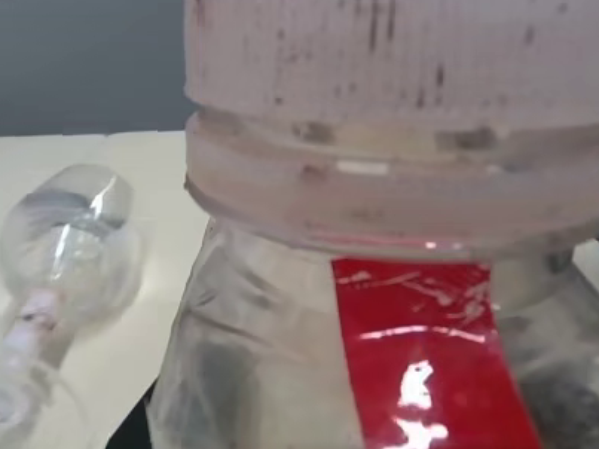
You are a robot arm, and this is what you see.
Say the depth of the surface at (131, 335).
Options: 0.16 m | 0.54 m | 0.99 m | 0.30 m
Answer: 0.30 m
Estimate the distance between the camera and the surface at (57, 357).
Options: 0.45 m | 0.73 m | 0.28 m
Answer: 0.28 m
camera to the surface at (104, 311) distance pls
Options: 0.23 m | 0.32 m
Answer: 0.32 m
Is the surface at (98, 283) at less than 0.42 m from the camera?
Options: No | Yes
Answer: Yes
